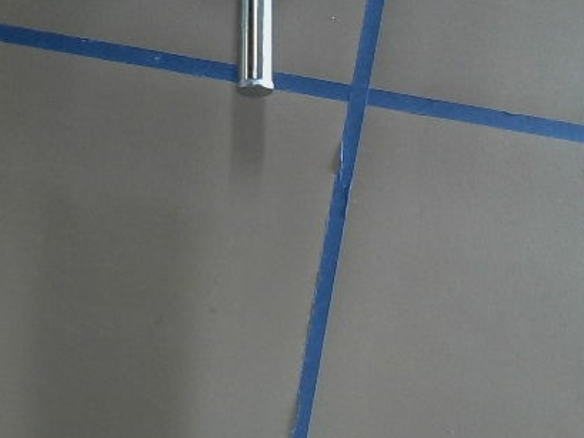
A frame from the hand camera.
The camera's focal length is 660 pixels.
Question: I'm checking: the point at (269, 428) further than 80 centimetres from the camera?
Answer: No

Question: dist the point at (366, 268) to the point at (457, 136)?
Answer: 9.4 centimetres

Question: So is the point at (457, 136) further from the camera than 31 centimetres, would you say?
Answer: Yes

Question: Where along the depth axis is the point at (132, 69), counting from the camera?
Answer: 38.3 centimetres

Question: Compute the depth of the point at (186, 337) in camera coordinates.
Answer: 38.4 centimetres

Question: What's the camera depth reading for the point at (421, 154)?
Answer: 38.9 centimetres

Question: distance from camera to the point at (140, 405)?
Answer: 38.3 centimetres

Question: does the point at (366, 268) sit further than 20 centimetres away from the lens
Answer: Yes

